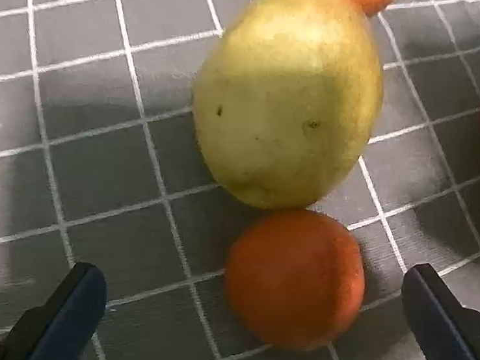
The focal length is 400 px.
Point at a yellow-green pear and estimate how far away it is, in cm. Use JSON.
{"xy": [287, 98], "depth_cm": 10.3}
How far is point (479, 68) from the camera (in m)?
0.19
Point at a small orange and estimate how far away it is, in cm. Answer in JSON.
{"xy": [295, 278], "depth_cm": 10.8}
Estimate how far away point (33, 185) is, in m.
0.13
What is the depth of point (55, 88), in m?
0.15
